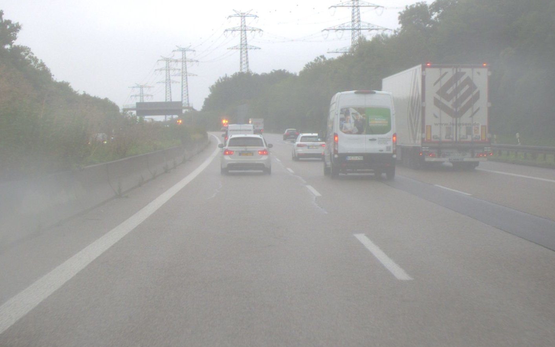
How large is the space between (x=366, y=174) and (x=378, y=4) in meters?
10.7

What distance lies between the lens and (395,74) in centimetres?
4919

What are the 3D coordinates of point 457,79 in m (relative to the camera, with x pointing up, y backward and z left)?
(3.40, -48.90, -6.55)

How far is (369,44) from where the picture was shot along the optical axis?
161 ft

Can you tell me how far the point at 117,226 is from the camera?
21.8 m

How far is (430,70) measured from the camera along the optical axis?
4898 centimetres

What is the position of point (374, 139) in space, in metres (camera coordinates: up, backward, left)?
(1.02, -40.23, -2.92)

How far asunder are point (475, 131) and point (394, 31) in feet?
15.4

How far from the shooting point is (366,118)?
4024 centimetres

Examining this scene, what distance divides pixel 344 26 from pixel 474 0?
4.81 metres

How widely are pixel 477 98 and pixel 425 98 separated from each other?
6.28 ft

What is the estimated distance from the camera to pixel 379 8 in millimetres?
48928

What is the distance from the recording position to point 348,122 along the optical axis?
40214mm

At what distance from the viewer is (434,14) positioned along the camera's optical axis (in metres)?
48.9

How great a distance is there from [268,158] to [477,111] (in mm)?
8774

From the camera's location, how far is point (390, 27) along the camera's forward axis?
48955 millimetres

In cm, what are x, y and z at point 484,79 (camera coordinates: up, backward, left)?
(340, -4885, -751)
